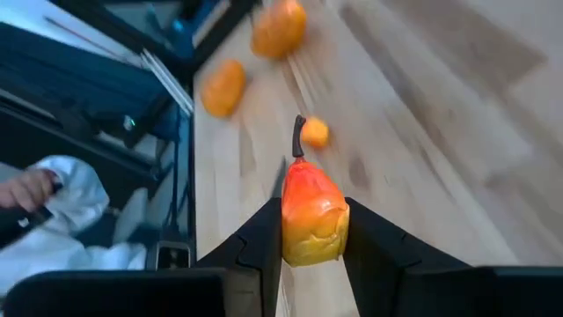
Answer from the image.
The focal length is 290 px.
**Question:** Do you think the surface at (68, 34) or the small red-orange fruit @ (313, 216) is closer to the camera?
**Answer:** The small red-orange fruit @ (313, 216).

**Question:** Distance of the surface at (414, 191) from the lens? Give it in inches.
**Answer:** About 8.6 inches.

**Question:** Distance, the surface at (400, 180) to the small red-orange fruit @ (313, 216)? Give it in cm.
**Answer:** About 16.1 centimetres.

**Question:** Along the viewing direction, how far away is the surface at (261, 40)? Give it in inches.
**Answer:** About 15.1 inches.

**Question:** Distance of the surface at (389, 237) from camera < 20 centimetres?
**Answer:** Yes.

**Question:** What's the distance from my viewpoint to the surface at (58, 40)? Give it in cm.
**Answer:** About 261.2 centimetres.

